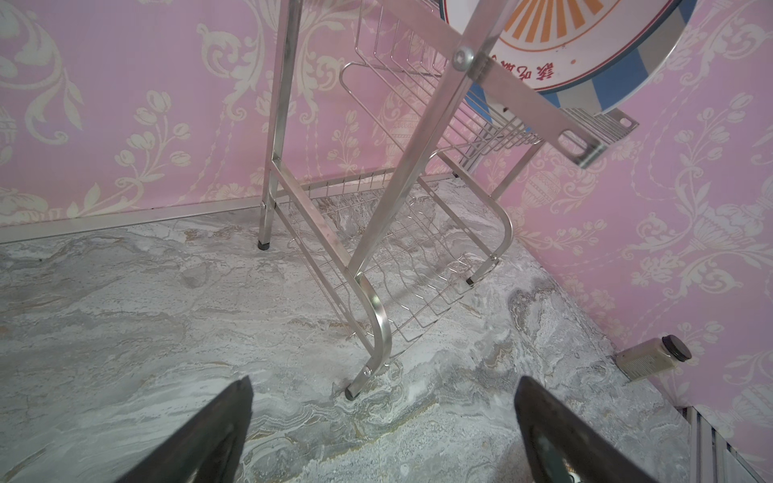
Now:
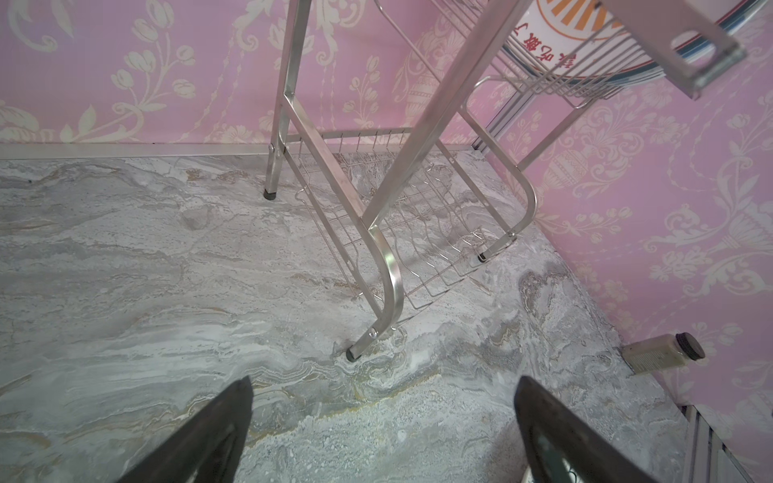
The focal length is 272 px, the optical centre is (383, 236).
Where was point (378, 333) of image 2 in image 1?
[372, 371]
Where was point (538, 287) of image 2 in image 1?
[527, 304]
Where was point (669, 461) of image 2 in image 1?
[674, 467]
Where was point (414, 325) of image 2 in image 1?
[409, 356]
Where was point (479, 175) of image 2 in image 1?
[461, 201]
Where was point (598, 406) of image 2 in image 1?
[597, 418]
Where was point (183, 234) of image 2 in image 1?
[184, 293]
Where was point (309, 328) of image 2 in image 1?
[308, 371]
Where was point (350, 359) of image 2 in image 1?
[349, 398]
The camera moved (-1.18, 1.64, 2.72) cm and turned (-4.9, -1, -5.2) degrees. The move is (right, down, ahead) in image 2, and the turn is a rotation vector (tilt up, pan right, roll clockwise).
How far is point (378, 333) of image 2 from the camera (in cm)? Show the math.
Same point in image 1: (372, 371)
Lens distortion: small, but non-square pixels can throw off triangulation
Depth by eye ≈ 24.7 cm
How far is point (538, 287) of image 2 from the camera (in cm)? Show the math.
Same point in image 1: (527, 304)
Lens distortion: small
Corrected for the turn = (527, 304) rotated by (4.9, 1, 5.2) degrees = (525, 293)
Shift in x = 525 − 538 = -13 px
Pixels from centre = 525 − 383 = 142 px
Depth = (focal length × move right − pixels from centre × move ahead) ÷ shift = (272 × (-1.18) − 142 × 2.72) ÷ (-13) = (-320.96 − 386.24) ÷ (-13) = -707.2 ÷ (-13) = 54.4 cm
